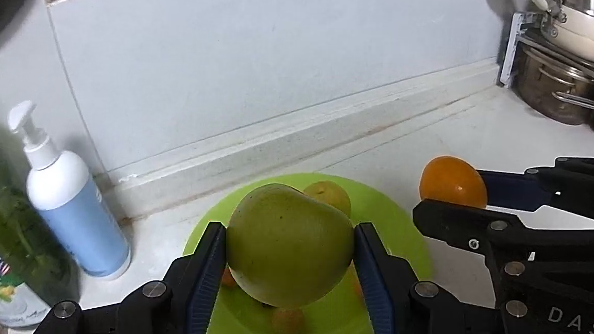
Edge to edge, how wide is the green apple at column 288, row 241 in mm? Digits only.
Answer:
44
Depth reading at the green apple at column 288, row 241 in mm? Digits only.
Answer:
98
